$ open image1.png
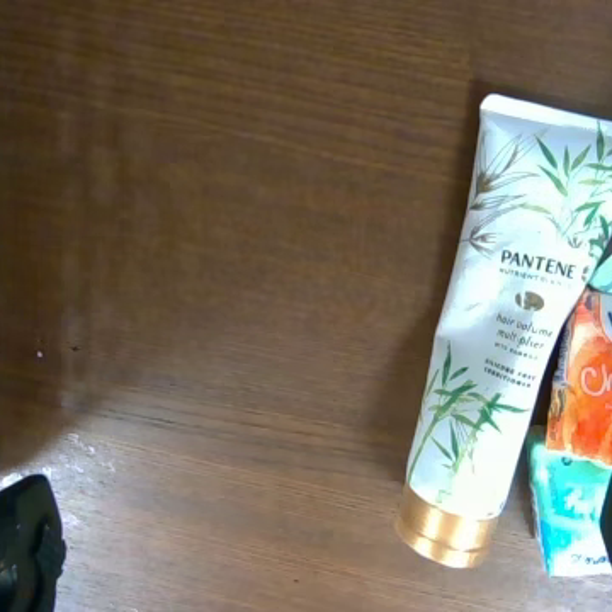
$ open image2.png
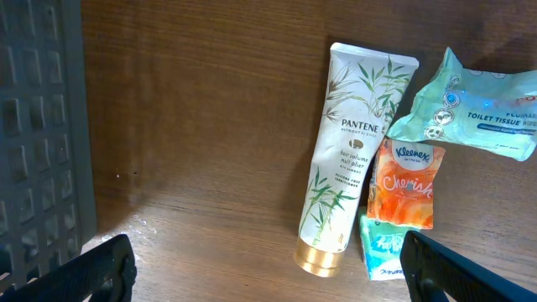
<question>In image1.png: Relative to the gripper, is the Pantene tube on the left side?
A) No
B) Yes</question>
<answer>A</answer>
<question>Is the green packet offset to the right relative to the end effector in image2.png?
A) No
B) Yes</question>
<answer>B</answer>
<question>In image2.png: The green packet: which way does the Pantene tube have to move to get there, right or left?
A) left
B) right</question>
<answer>B</answer>
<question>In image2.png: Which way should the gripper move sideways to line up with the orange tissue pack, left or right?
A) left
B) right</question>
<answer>B</answer>
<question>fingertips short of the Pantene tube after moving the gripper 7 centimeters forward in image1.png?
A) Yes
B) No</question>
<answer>A</answer>
